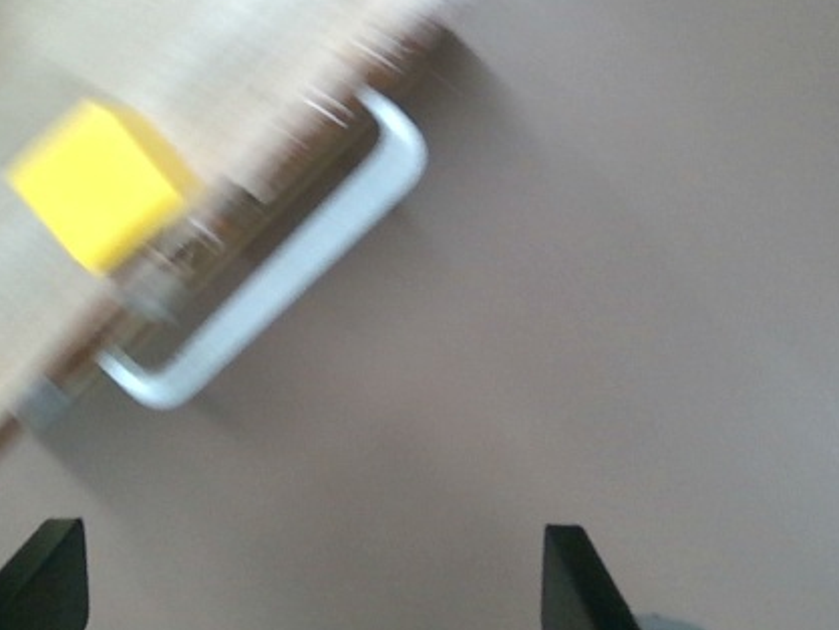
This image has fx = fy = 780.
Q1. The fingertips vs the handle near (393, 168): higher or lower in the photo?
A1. lower

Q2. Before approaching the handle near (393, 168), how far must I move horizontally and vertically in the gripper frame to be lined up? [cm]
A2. right: 2.0 centimeters, up: 7.9 centimeters

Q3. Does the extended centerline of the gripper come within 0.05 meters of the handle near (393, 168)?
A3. no

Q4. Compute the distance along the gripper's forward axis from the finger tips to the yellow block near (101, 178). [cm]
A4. 14.2 centimeters

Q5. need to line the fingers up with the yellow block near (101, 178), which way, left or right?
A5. left

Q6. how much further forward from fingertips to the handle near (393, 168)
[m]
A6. 0.161 meters

